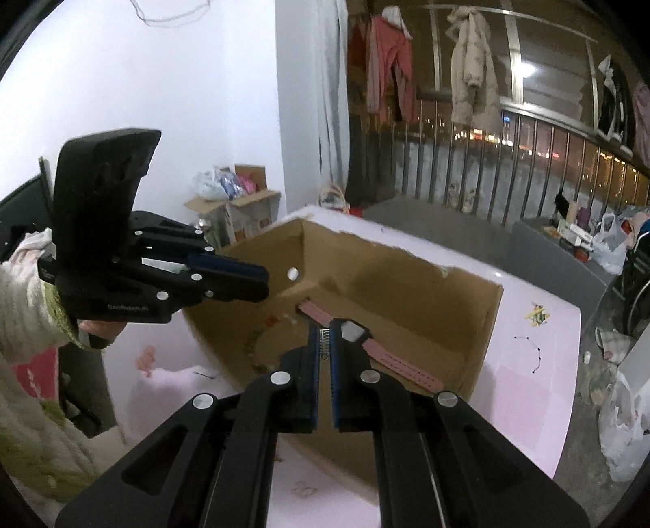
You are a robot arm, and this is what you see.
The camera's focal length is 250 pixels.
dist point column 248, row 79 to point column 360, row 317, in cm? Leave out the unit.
147.9

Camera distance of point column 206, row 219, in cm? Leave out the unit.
128.8

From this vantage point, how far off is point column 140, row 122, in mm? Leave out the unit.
990

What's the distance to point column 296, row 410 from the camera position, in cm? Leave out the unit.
7.1

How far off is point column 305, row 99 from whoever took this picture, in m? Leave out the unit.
1.149

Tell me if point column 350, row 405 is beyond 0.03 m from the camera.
Yep

